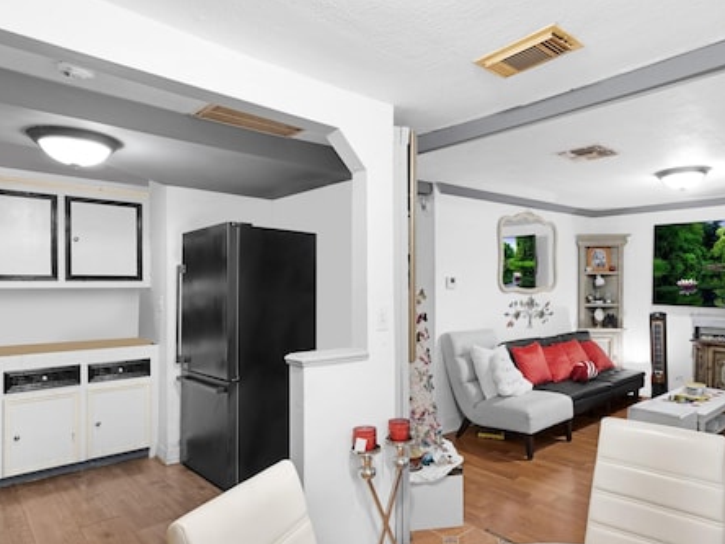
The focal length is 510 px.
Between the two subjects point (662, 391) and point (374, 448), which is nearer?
point (374, 448)

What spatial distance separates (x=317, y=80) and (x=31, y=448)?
3.29 meters

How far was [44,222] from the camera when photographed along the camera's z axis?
412 cm

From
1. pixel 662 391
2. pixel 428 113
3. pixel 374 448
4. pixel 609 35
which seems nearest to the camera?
pixel 609 35

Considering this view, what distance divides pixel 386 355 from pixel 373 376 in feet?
0.42

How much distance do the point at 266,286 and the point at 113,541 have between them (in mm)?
1713

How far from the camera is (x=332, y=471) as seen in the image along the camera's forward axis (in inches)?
92.2

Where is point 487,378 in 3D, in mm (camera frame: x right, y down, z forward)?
(1100, 932, 4324)

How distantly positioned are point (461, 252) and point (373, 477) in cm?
291

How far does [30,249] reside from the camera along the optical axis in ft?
13.3

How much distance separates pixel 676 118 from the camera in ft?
9.02

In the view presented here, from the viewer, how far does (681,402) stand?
406cm

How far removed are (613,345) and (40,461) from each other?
5.82 m

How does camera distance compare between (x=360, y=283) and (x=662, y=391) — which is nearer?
(x=360, y=283)

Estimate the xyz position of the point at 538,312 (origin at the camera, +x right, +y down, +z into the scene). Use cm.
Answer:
(202, 47, 562)

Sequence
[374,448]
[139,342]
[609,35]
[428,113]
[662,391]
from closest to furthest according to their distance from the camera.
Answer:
[609,35] < [374,448] < [428,113] < [139,342] < [662,391]

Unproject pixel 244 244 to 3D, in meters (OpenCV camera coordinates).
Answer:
(-0.77, -0.18, 3.47)

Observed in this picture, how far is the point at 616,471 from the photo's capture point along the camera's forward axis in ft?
5.21

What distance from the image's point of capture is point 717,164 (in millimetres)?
3745

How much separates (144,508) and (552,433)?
3349 mm

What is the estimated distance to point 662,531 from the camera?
1.46 meters

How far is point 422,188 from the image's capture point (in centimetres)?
454
